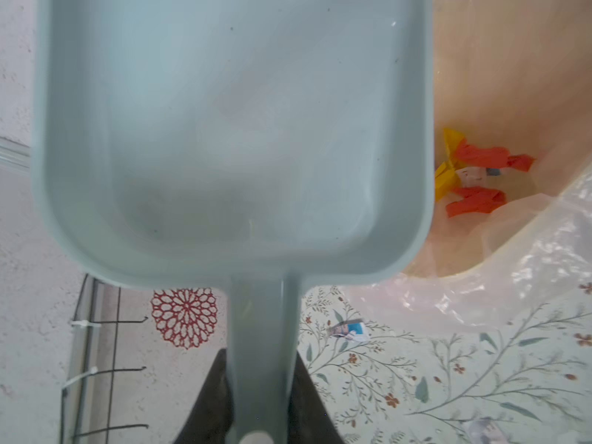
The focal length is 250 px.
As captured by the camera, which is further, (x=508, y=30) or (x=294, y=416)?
(x=508, y=30)

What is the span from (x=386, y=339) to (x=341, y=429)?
0.558ft

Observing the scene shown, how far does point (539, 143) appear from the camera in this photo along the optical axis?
0.306 metres

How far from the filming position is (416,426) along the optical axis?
1.310 feet

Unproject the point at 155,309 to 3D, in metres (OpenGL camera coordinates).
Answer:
(-0.294, -0.171, -0.482)

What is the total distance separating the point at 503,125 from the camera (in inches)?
12.72

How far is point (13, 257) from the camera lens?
328 mm

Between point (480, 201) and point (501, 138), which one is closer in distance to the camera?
point (501, 138)

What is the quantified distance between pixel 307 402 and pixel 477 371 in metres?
0.412

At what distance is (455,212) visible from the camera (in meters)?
0.387

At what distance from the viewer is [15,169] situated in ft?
1.246

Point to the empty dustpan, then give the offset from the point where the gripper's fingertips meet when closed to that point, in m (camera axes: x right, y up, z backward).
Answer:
(230, 134), offset (-0.009, 0.082, 0.001)

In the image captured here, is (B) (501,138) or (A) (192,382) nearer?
(B) (501,138)

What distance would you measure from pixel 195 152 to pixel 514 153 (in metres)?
0.380

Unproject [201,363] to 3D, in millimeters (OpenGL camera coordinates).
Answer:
(-203, -283, -509)

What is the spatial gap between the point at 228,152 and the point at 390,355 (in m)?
0.453

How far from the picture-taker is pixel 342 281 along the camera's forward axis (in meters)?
0.079

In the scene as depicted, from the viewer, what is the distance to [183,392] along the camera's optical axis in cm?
45.2
